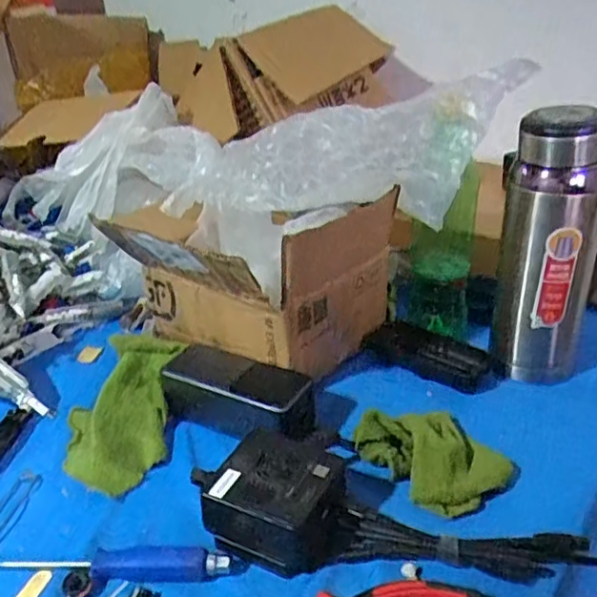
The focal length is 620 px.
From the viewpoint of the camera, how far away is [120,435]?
0.519 metres

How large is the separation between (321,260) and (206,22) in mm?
931

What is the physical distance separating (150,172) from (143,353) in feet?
0.754

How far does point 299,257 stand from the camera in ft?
1.600

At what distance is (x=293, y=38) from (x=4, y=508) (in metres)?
0.865

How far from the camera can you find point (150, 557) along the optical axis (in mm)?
406

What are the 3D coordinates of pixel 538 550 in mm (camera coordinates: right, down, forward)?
(155, 163, 403)

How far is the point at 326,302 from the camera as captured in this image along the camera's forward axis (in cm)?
55.0

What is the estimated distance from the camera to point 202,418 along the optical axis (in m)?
0.555

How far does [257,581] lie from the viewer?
0.402 m

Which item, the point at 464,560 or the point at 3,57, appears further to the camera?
the point at 3,57

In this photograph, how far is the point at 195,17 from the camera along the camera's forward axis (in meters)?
1.283

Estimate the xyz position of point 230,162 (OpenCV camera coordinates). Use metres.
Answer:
(-0.071, -0.141, 0.643)

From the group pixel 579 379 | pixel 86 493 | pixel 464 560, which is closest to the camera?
pixel 464 560

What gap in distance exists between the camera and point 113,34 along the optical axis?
1.096 m

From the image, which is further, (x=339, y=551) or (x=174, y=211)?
(x=174, y=211)

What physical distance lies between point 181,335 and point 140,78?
710 mm

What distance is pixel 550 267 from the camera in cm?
51.0

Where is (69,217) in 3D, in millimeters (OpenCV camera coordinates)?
(-288, -101, 779)

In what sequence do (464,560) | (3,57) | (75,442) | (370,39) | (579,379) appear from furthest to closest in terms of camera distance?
1. (3,57)
2. (370,39)
3. (579,379)
4. (75,442)
5. (464,560)

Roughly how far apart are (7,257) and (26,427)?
0.226m

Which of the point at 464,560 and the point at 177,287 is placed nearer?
the point at 464,560
